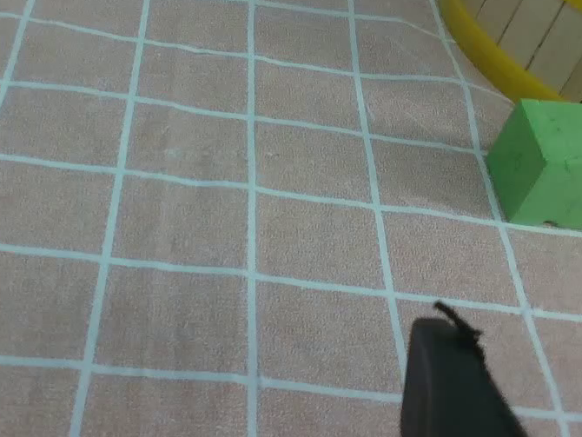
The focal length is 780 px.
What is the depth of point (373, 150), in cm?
31.8
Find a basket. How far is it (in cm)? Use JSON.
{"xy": [562, 43], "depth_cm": 32.1}
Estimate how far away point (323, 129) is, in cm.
32.3
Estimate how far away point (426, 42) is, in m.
0.380
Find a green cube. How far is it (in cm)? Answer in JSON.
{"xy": [557, 163], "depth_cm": 27.7}
